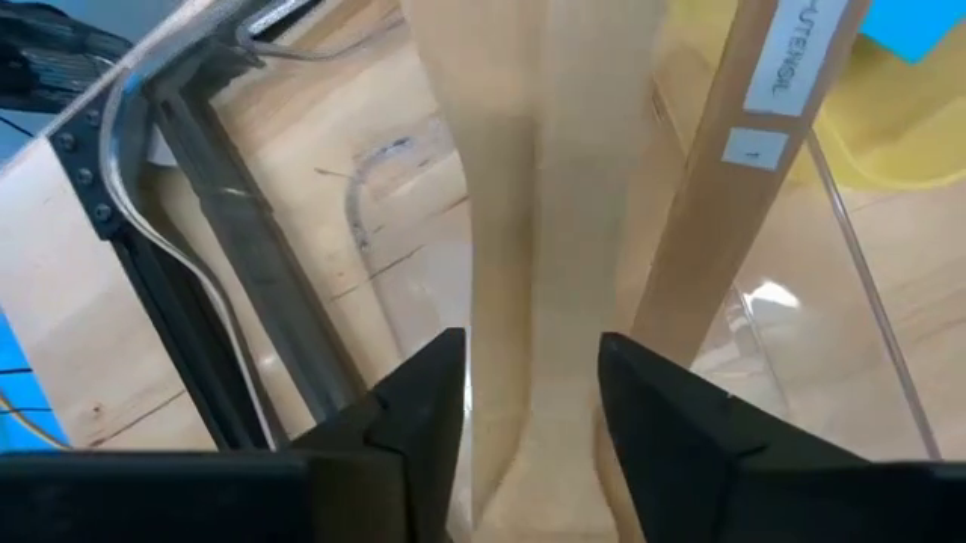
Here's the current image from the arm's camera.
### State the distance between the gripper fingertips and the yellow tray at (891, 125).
17.6 cm

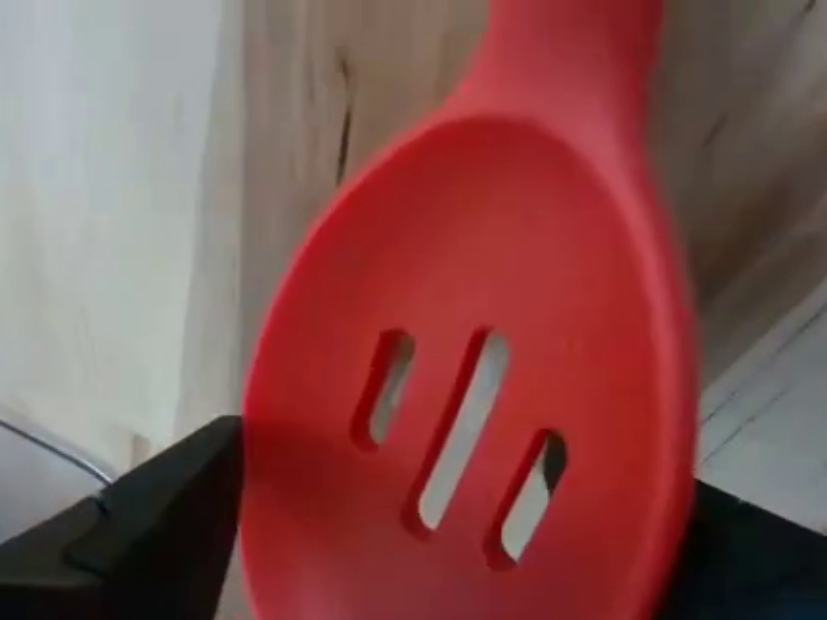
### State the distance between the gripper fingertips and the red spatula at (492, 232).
5.1 cm

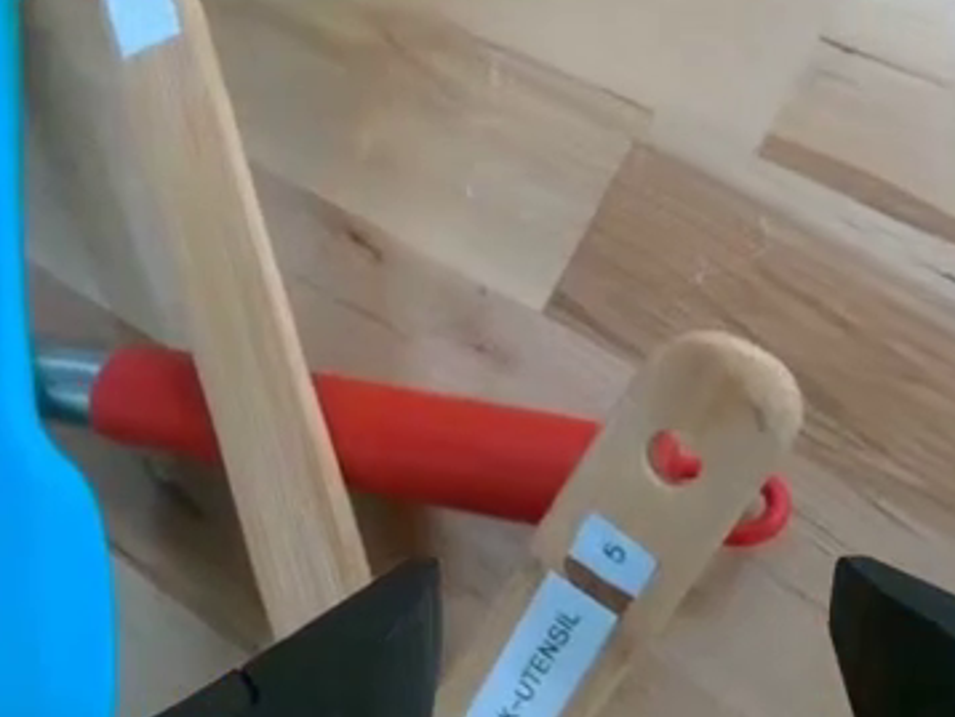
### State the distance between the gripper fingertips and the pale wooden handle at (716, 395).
2.9 cm

